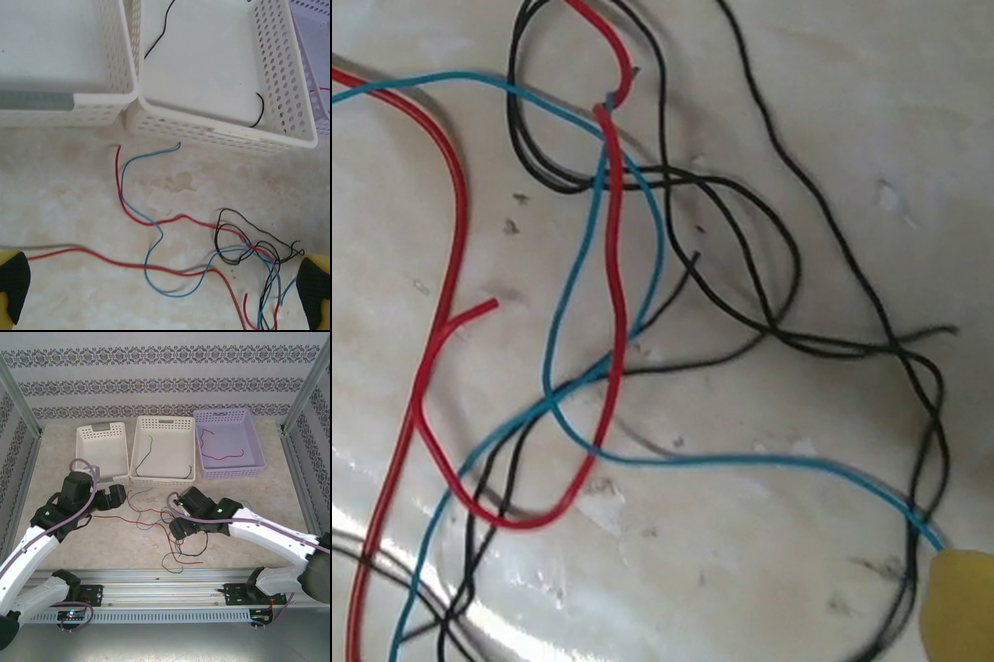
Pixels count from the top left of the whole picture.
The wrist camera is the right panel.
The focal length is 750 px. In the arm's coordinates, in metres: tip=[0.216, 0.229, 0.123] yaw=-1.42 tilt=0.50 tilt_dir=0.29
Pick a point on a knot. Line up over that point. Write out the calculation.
Knot: pixel (610, 107)
Where the gripper would land: (628, 452)
Error right in the image: about -0.003 m
Error up in the image: about 0.093 m
Image right, in the arm's axes = (cos(yaw), sin(yaw)) = (cos(-1.42), sin(-1.42)) = (0.150, -0.989)
Image up, in the arm's axes = (-sin(yaw), cos(yaw)) = (0.989, 0.150)
Move = error right * image right + error up * image up = -0.003 * (0.150, -0.989) + 0.093 * (0.989, 0.150) = (0.092, 0.017) m
Goal = tip + move = (0.216, 0.229) + (0.092, 0.017) = (0.308, 0.246) m
Length of the move = sqrt(0.092^2 + 0.017^2) = 0.094 m
Lined up to begin with (within 0.02 m)? 0.094 >= 0.02, so no
